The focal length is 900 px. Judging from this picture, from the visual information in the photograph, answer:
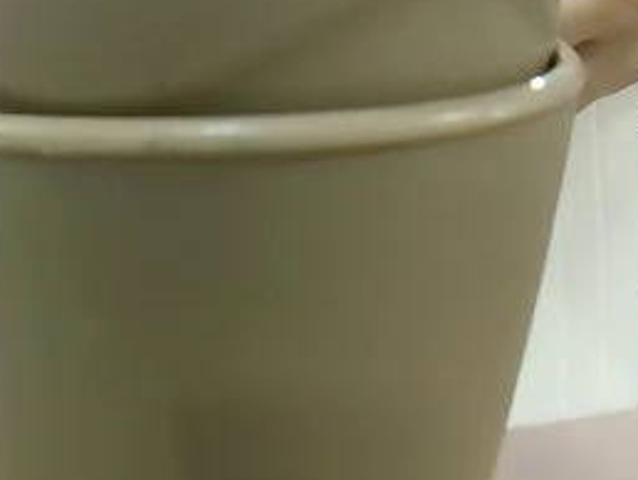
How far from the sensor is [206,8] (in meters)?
0.062

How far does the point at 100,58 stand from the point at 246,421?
3.3 cm

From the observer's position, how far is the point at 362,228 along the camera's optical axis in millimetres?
70

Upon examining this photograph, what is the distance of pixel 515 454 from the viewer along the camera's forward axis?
1.703 ft

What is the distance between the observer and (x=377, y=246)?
0.071 metres

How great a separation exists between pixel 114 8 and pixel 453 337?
42 mm

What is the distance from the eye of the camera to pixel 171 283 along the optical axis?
0.068 m

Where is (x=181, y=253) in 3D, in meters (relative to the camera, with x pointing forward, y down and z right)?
(0.067, 0.001, -0.010)

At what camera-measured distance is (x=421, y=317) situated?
7.7cm

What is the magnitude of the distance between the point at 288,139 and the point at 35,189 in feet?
0.063

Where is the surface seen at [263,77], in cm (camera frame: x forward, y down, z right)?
(6.5, -1.2, -0.4)

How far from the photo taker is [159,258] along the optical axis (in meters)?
0.067

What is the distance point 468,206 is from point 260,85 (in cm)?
2.1

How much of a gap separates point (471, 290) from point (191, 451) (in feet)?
0.094

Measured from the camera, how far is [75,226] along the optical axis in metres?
0.066

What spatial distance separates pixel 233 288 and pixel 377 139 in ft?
0.052

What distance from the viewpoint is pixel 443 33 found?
6.9 centimetres

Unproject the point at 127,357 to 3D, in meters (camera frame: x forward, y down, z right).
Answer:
(0.071, 0.010, -0.016)
